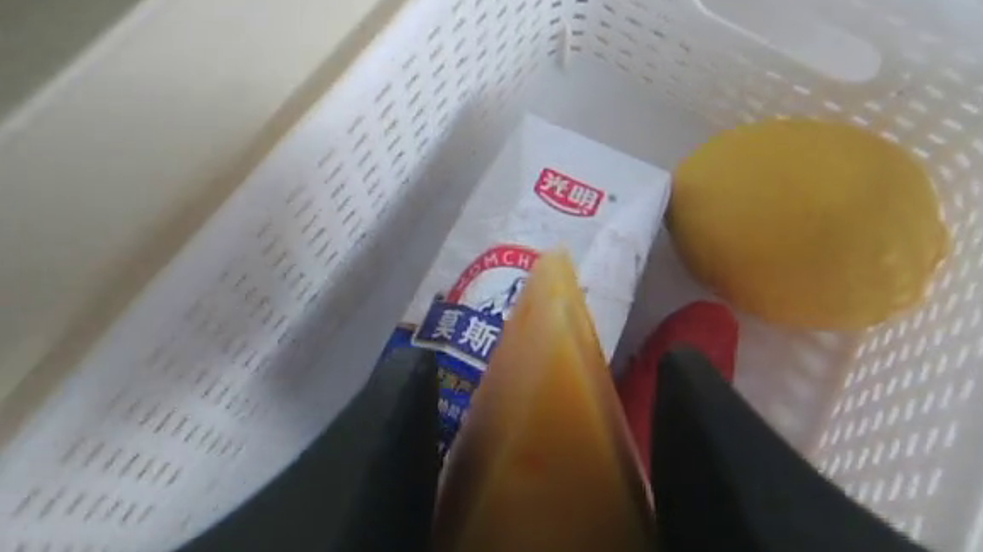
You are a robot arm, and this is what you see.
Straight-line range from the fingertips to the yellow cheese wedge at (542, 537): 1.2 in.
